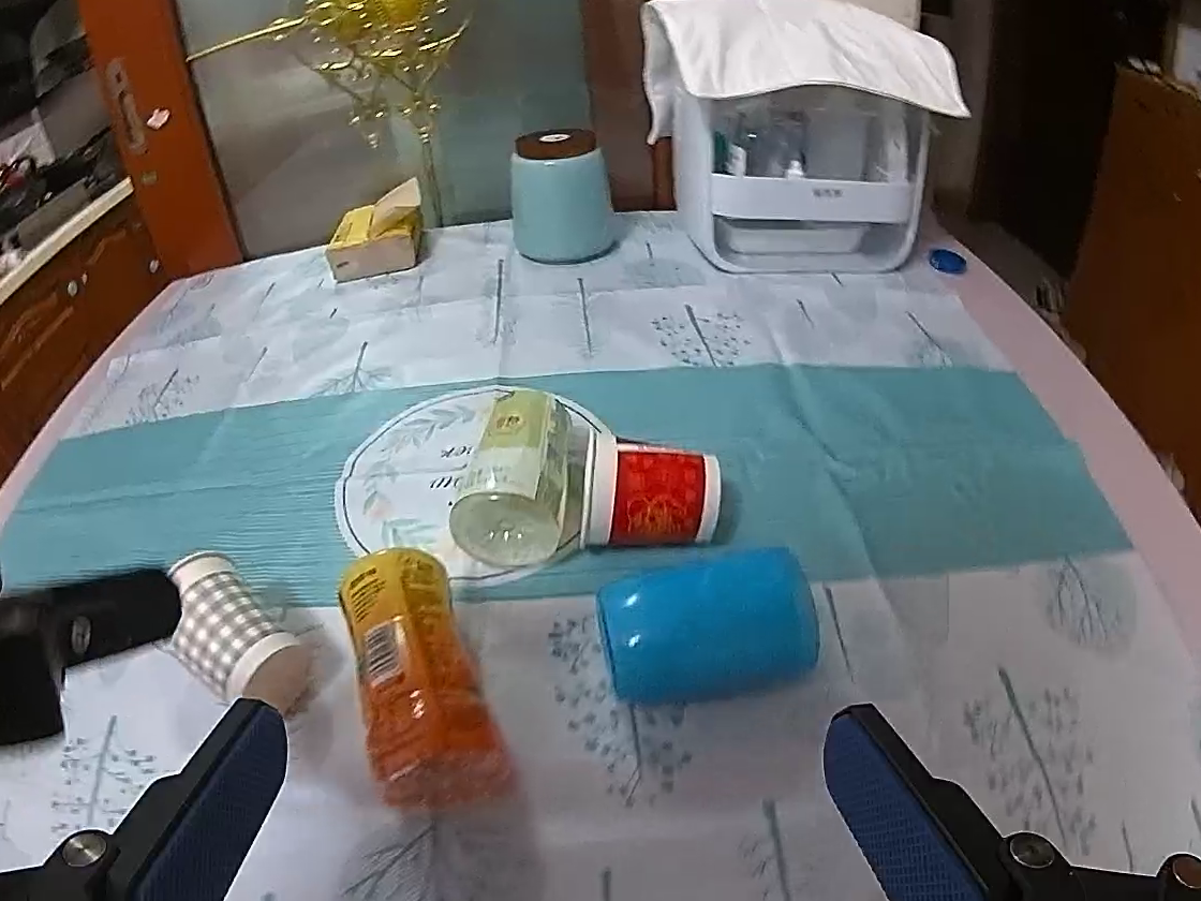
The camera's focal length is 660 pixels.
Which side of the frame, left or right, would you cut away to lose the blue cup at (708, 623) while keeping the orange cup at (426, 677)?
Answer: right
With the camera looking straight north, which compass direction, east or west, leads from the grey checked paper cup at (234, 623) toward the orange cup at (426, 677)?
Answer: east
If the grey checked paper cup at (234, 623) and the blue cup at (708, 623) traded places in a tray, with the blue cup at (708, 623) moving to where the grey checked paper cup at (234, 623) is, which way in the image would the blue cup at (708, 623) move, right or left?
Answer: left
